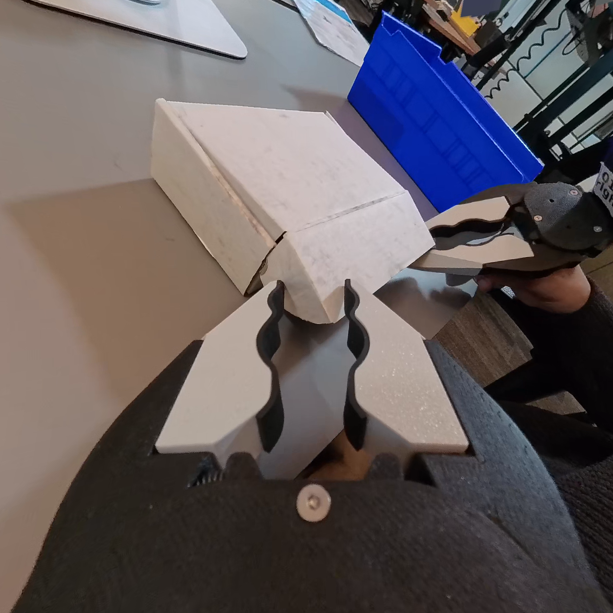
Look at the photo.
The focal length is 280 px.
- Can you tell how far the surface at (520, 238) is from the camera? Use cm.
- 23.0 centimeters
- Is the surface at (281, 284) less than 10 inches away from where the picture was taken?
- yes
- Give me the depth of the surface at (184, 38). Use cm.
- 29.2 centimeters
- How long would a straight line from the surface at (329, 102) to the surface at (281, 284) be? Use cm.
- 39.8 centimeters
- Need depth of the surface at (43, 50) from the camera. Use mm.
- 206 millimeters
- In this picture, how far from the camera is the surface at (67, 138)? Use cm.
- 18.3 centimeters
